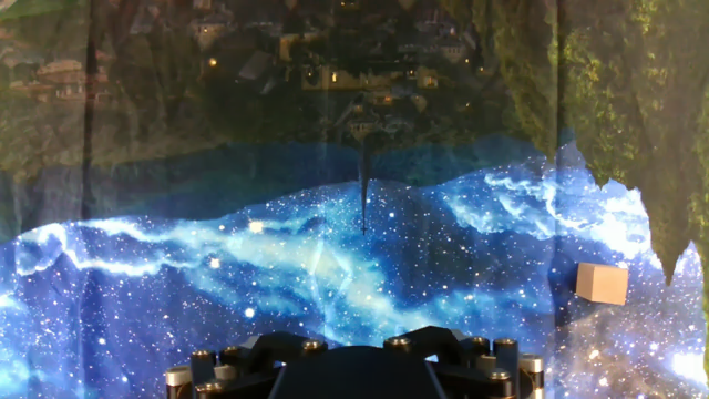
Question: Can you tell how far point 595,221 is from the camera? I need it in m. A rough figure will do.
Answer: That's 0.45 m.

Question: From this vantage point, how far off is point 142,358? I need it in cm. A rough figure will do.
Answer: Estimated at 45 cm.

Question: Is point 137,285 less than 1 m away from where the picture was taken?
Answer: yes

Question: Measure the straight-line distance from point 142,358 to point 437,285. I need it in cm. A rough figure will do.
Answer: It comes to 27 cm.

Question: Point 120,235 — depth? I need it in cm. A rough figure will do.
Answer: 44 cm, roughly.

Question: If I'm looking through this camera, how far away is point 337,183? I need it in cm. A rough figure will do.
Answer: Around 45 cm.

